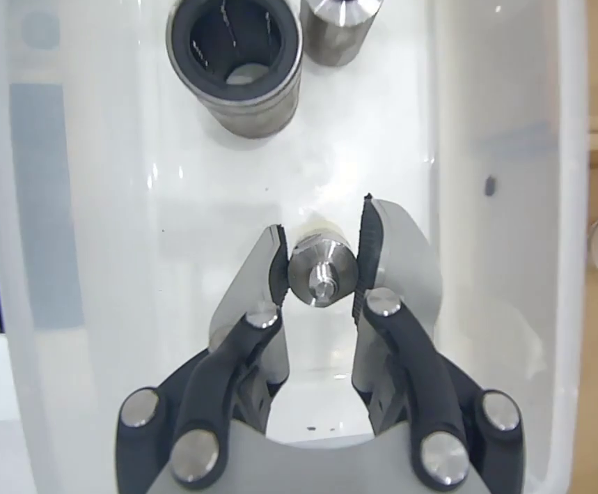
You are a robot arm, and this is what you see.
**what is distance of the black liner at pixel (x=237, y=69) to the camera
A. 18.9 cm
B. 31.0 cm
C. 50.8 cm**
A.

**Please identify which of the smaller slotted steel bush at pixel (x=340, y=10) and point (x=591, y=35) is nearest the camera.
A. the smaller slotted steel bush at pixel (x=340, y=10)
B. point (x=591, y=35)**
A.

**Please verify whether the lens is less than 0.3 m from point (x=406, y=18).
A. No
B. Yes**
B.

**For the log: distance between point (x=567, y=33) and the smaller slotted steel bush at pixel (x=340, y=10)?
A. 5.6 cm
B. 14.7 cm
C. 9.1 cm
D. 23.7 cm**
C.

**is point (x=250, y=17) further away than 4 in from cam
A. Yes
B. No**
A.

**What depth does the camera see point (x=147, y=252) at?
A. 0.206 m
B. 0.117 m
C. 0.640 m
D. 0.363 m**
A.

